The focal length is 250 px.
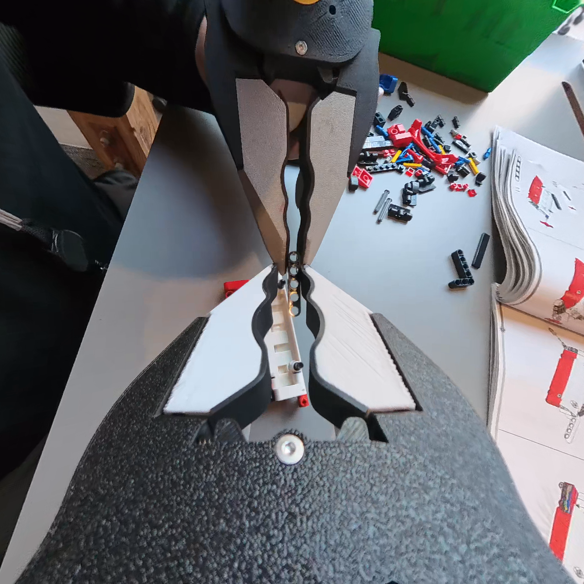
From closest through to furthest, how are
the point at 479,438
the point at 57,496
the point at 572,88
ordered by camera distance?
the point at 479,438 → the point at 57,496 → the point at 572,88

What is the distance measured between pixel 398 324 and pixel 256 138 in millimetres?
186

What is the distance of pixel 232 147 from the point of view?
12.7 centimetres

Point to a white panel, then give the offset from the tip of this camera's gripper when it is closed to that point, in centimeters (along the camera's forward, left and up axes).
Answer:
(284,350), offset (4.0, 0.5, -6.0)

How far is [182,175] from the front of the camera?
0.767 feet

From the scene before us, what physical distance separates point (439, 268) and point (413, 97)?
25.6cm

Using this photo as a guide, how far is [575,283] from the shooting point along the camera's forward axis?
21.6 cm

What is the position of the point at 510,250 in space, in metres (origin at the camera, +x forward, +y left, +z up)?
(0.247, -0.220, 0.042)

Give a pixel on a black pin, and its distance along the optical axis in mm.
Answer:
[297, 366], 176 mm

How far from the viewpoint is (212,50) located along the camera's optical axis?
0.117 metres

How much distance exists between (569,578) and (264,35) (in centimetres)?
19.4

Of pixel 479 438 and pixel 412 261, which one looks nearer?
pixel 479 438

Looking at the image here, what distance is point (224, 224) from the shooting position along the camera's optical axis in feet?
0.739

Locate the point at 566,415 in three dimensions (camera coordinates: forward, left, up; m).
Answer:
(0.216, -0.242, -0.108)

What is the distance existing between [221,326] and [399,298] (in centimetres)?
19.1

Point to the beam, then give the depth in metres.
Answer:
(294, 286), 0.148 metres

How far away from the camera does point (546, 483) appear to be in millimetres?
198

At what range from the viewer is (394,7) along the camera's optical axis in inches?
12.05

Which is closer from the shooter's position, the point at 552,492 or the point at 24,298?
the point at 24,298

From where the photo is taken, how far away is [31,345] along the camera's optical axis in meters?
0.158
